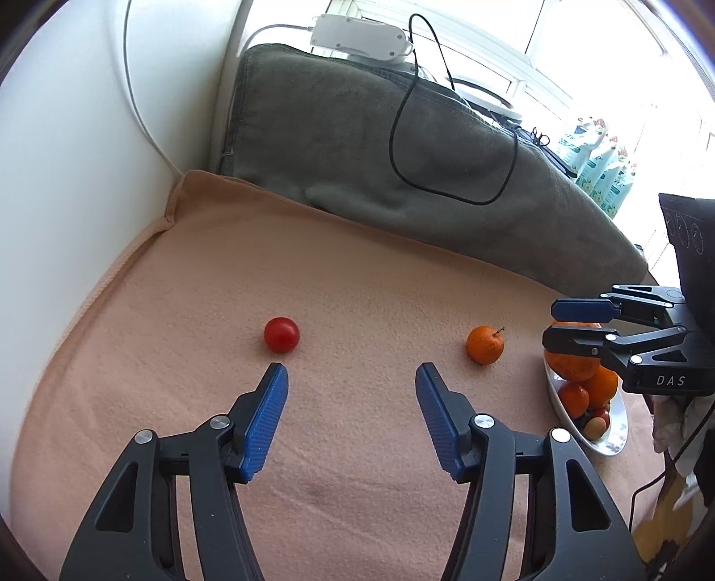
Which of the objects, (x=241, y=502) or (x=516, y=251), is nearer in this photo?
(x=241, y=502)

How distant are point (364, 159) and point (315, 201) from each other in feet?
0.26

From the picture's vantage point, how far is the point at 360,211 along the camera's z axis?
0.31 m

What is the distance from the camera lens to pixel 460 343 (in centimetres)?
24.8

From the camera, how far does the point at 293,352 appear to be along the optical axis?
0.19 metres

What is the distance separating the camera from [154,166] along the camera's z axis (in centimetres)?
18.4

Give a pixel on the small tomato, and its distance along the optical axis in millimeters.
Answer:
(282,334), 179 millimeters

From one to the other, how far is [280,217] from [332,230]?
6.2 cm

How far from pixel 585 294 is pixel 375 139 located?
49.4 cm

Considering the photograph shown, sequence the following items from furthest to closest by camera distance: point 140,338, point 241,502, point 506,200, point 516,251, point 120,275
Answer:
1. point 516,251
2. point 506,200
3. point 120,275
4. point 140,338
5. point 241,502

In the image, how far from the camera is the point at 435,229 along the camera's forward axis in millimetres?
316

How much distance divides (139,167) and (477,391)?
1.153 feet

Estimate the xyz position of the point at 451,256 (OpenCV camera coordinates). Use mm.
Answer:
(132, -55, 349)

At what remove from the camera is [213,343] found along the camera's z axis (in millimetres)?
171

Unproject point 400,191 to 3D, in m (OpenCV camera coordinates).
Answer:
(0.056, -0.123, 0.301)

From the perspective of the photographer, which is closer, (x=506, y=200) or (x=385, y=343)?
(x=385, y=343)

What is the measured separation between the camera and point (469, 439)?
68 mm

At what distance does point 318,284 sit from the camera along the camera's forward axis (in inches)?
9.68
